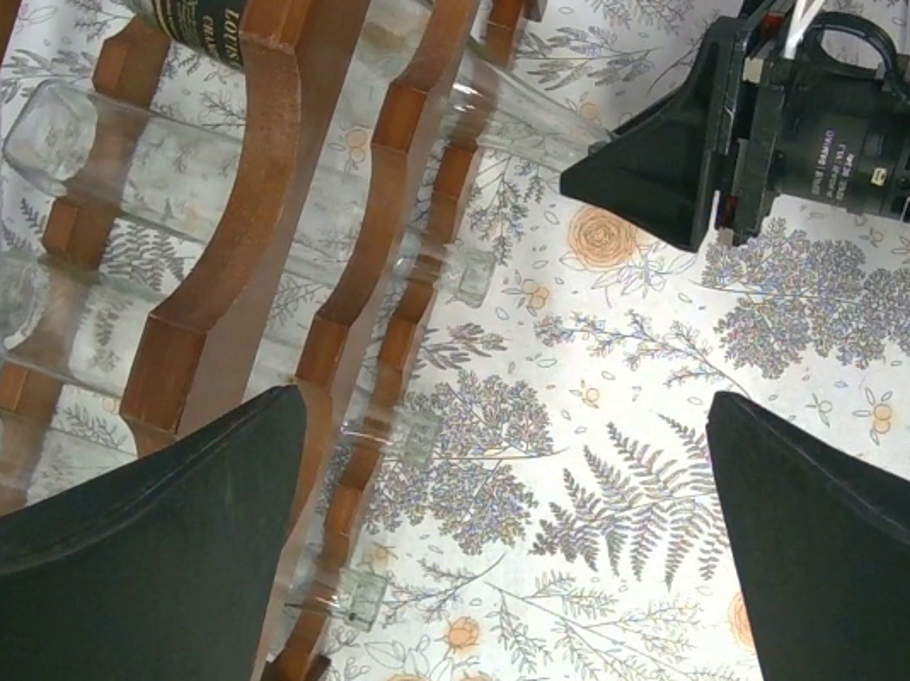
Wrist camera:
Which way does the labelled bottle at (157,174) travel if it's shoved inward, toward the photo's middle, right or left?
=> right
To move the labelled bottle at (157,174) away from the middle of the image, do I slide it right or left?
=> left
